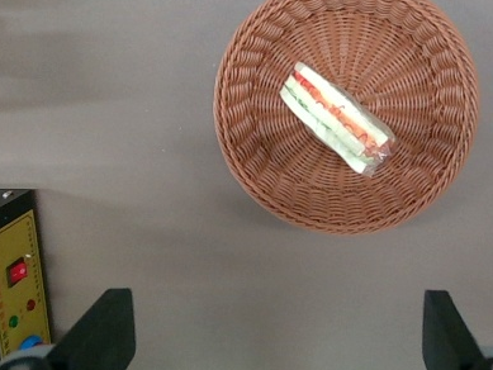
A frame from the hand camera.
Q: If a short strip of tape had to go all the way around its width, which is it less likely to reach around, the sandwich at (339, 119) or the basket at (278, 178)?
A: the basket
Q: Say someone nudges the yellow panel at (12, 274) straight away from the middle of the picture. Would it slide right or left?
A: left
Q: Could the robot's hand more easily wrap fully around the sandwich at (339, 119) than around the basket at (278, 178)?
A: yes
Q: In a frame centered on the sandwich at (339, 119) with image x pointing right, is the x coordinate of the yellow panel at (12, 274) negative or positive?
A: negative
